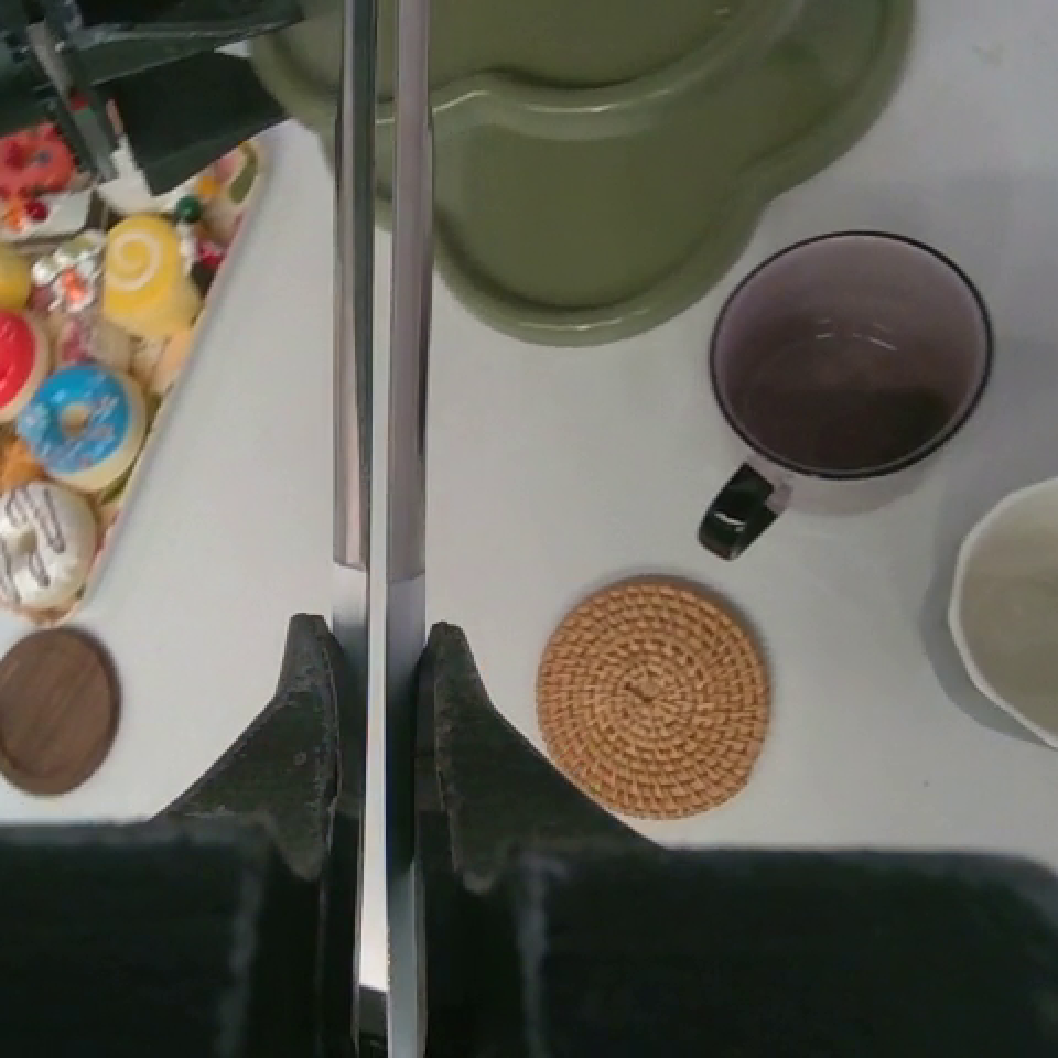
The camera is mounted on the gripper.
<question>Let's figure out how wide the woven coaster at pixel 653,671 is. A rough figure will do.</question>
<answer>Roughly 10 cm</answer>
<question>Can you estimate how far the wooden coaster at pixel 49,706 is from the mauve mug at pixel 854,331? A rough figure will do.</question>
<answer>Roughly 44 cm</answer>
